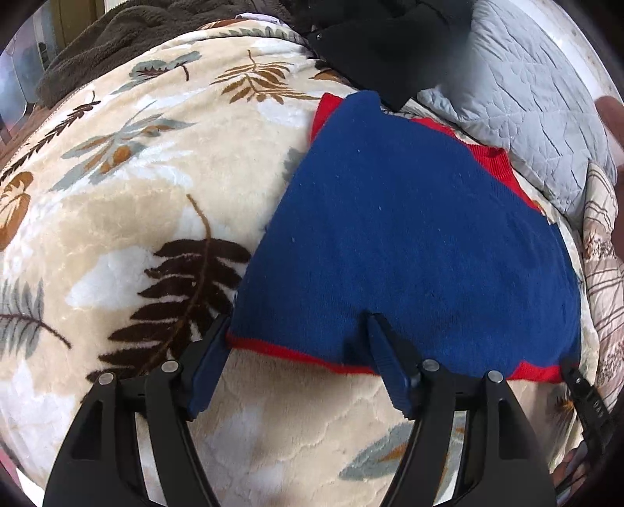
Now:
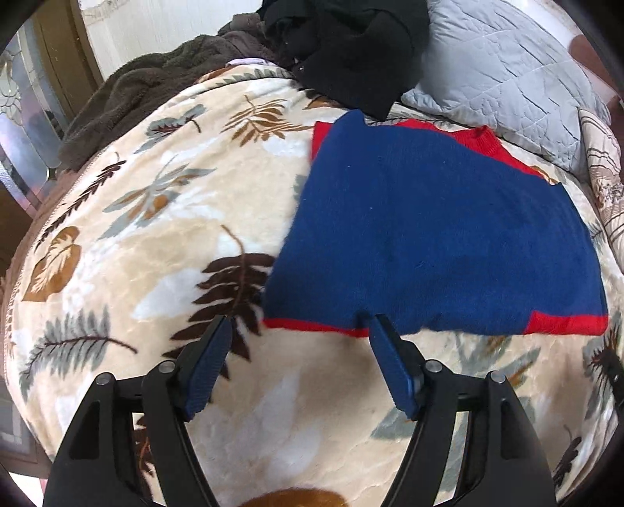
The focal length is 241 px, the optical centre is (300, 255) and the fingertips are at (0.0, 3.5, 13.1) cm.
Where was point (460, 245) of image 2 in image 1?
[470, 275]
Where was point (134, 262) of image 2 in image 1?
[75, 230]
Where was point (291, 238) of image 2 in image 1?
[274, 228]
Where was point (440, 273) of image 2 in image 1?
[445, 307]
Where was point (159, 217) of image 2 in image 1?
[114, 173]
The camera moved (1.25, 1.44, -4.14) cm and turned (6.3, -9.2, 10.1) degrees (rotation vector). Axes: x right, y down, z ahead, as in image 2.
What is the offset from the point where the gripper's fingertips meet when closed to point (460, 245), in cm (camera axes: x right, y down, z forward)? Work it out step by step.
In image 1: (470, 275)
Lens distortion: too large to triangulate
Estimated depth ~ 14.5 cm
Right of the camera ~ 11.5 cm
Down from the camera ~ -0.7 cm
From the fingertips = (right, down, depth) - fingertips = (11.5, -0.7, 14.5) - (0.0, 3.5, 13.1) = (11.5, -4.2, 1.4) cm
Would closing now pinch that exact spot? no
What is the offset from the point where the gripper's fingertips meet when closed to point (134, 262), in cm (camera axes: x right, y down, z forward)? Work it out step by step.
In image 1: (75, 230)
Lens distortion: too large to triangulate
Estimated depth ~ 16.7 cm
Right of the camera ~ -13.9 cm
Down from the camera ~ 0.6 cm
From the fingertips = (right, down, depth) - fingertips = (-13.9, 0.6, 16.7) - (0.0, 3.5, 13.1) = (-13.9, -2.9, 3.6) cm
Would closing now pinch that exact spot? no
